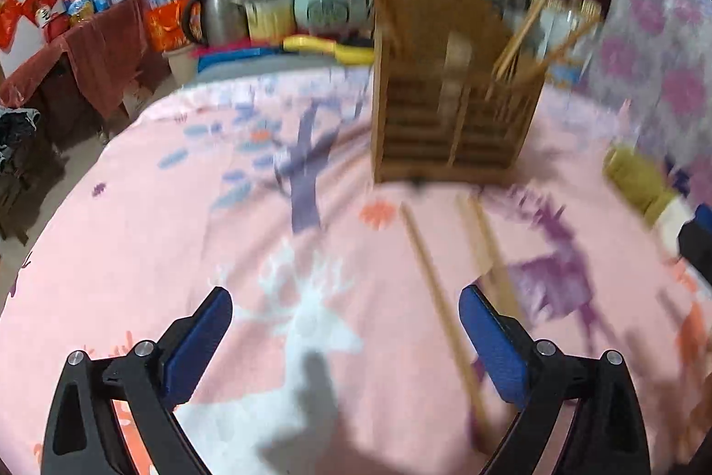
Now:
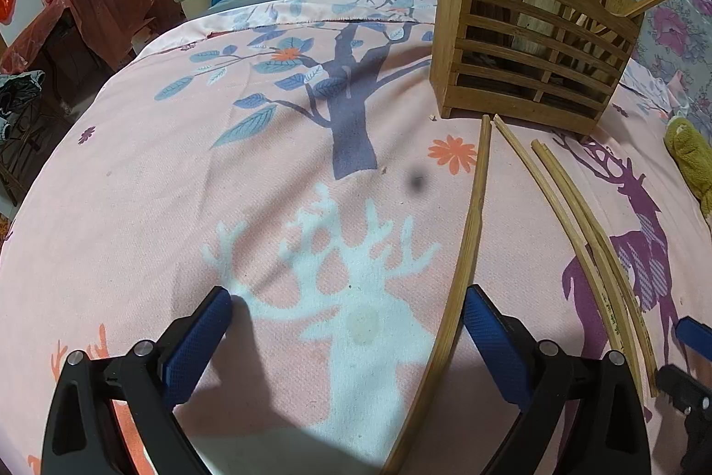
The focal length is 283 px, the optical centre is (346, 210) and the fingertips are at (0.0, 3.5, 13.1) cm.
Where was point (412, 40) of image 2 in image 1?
[360, 119]
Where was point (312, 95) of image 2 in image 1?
[278, 173]
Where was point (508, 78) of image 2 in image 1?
[423, 152]
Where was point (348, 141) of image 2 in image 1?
[302, 209]
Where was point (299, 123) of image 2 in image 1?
[269, 196]
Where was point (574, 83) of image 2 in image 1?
[483, 145]
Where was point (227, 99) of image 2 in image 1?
[216, 172]
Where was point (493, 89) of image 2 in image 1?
[413, 161]
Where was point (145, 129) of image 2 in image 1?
[153, 191]
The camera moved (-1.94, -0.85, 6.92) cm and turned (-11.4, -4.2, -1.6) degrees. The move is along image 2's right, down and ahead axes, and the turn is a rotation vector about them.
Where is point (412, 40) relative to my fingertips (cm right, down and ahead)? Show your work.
Match in image 1: (360, 119)
Lens distortion: too large to triangulate
Depth by eye ≈ 23.4 cm
Right of the camera ≈ 6.4 cm
Down from the camera ≈ -16.5 cm
Offset = (right, down, depth) - fingertips = (6.4, -16.5, 23.4) - (0.0, 3.5, 13.1) = (6.4, -20.0, 10.3) cm
If I closed now, would that point be between the fingertips? no
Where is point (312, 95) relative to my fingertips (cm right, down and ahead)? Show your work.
Match in image 1: (278, 173)
Lens distortion: too large to triangulate
Depth by eye ≈ 17.9 cm
Right of the camera ≈ -2.3 cm
Down from the camera ≈ -7.8 cm
Offset = (right, down, depth) - fingertips = (-2.3, -7.8, 17.9) - (0.0, 3.5, 13.1) = (-2.3, -11.3, 4.8) cm
If I closed now, would that point be between the fingertips? no
